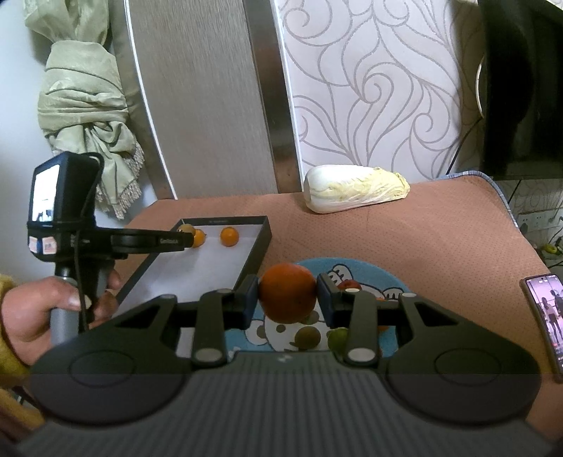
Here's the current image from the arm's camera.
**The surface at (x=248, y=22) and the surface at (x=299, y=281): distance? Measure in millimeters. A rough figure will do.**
My estimate is 510mm.

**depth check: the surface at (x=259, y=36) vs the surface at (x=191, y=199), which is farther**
The surface at (x=191, y=199), it's more distant.

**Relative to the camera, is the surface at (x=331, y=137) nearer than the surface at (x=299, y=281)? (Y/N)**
N

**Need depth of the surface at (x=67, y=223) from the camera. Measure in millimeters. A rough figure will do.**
I'd say 130mm.

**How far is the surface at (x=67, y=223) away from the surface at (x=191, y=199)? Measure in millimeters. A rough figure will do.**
Best guess: 493mm.

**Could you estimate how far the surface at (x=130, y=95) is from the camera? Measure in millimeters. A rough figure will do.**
503mm or so.

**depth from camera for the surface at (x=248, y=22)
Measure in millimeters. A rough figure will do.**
Close to 413mm.

